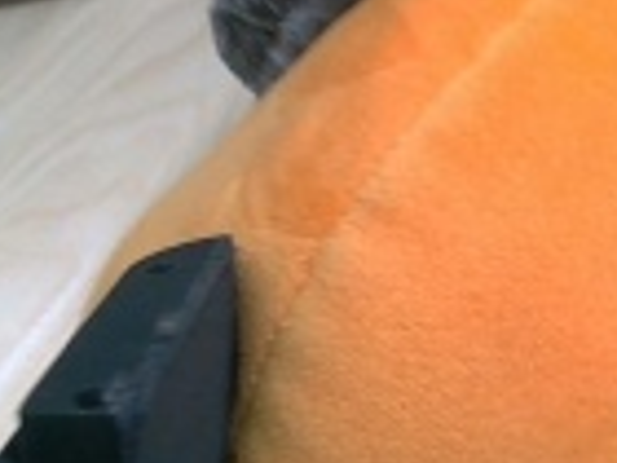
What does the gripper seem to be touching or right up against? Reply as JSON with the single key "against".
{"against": "soft orange plush fabric"}
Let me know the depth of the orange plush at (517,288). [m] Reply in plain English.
0.082 meters from the camera.
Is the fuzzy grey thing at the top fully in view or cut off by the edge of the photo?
Cut off
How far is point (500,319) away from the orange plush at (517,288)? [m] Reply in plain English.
Close to 0.003 meters.
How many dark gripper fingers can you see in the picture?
One
